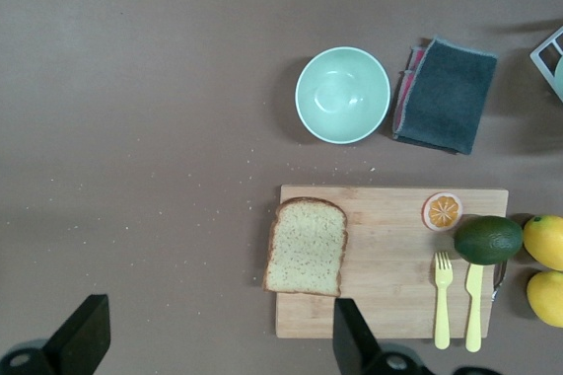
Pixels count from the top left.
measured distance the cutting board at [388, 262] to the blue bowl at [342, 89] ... 0.262 meters
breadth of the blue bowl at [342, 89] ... 0.117 meters
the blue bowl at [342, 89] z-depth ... 0.514 meters
